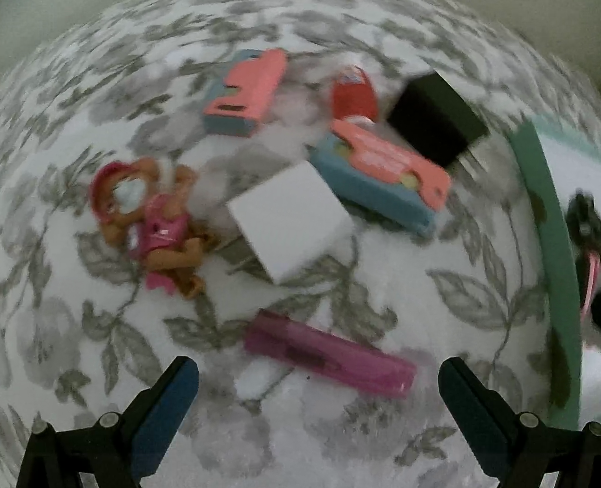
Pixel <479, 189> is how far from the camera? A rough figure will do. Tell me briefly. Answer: 156 mm.
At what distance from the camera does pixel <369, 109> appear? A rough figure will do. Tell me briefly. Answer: Roughly 149 mm from the viewpoint.
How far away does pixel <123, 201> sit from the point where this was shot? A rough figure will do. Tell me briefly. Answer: About 114 mm from the camera.
